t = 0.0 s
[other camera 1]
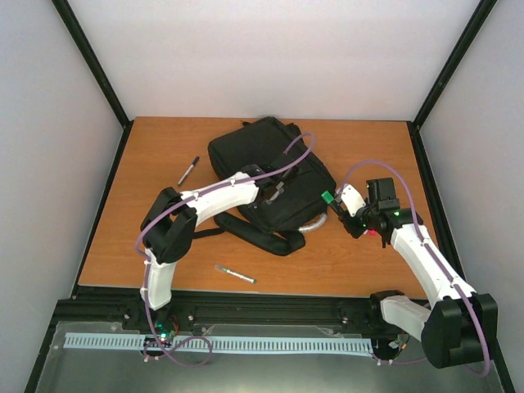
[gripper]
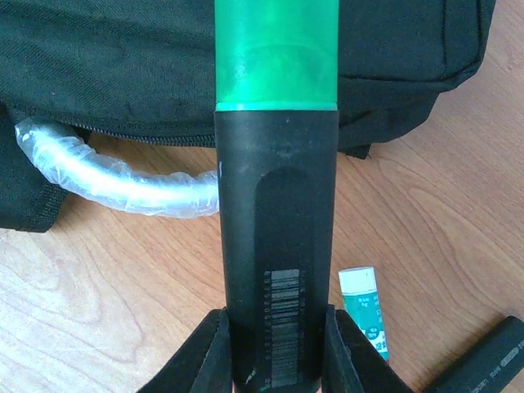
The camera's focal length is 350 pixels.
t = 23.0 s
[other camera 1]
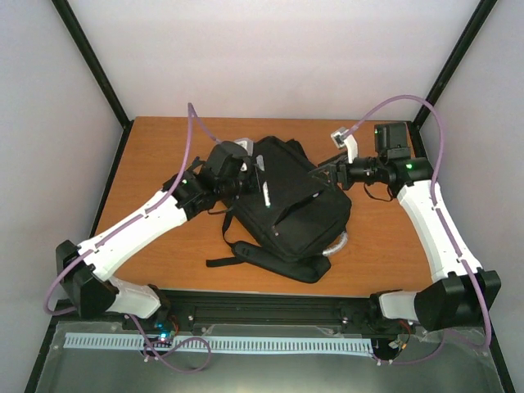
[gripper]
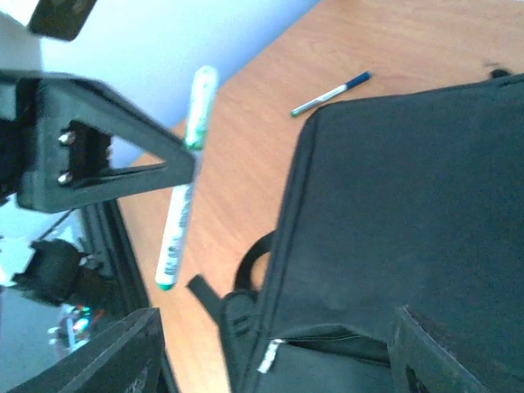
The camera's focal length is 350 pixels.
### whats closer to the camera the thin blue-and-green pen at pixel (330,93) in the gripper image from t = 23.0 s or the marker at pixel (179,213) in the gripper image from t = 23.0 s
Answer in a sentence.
Between the marker at pixel (179,213) in the gripper image from t = 23.0 s and the thin blue-and-green pen at pixel (330,93) in the gripper image from t = 23.0 s, the nearer to the camera turns out to be the marker.

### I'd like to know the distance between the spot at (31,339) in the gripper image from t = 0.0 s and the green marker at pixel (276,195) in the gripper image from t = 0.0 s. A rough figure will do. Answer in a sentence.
The spot at (31,339) in the gripper image from t = 0.0 s and the green marker at pixel (276,195) in the gripper image from t = 0.0 s are 0.19 meters apart.

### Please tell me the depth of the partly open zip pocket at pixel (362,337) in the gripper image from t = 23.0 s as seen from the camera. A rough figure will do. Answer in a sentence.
Looking through the camera, the partly open zip pocket at pixel (362,337) in the gripper image from t = 23.0 s is about 0.27 meters away.

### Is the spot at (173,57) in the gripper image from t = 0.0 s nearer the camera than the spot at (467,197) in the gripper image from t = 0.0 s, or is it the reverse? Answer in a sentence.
Between the spot at (467,197) in the gripper image from t = 0.0 s and the spot at (173,57) in the gripper image from t = 0.0 s, the nearer to the camera turns out to be the spot at (173,57) in the gripper image from t = 0.0 s.

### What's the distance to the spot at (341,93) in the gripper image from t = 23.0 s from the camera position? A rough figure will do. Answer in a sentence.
The distance from the camera to the spot at (341,93) in the gripper image from t = 23.0 s is 0.57 meters.

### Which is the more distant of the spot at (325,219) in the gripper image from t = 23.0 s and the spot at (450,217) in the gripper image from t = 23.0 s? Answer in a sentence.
Comparing the spot at (450,217) in the gripper image from t = 23.0 s and the spot at (325,219) in the gripper image from t = 23.0 s, the more distant object is the spot at (325,219) in the gripper image from t = 23.0 s.

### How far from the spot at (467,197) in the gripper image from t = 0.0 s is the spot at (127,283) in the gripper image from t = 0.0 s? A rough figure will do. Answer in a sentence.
The vector from the spot at (127,283) in the gripper image from t = 0.0 s to the spot at (467,197) in the gripper image from t = 0.0 s has a length of 0.21 meters.

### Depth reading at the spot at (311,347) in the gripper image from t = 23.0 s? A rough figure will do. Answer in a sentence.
By my estimate, the spot at (311,347) in the gripper image from t = 23.0 s is 0.29 meters from the camera.

